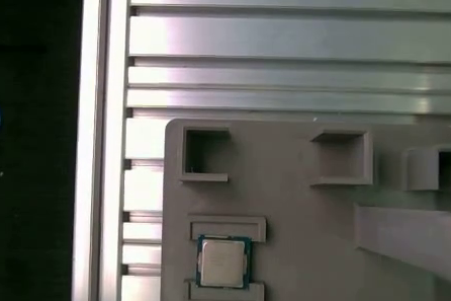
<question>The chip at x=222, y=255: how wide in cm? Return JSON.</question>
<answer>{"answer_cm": 3.6}</answer>
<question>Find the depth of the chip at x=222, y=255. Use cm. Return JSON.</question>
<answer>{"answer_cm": 28.2}</answer>
